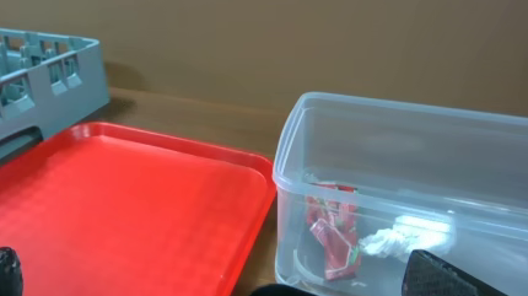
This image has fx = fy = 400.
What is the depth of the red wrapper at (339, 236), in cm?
28.3
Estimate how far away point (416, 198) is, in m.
0.42
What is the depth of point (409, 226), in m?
0.26
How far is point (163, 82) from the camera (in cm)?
68.8
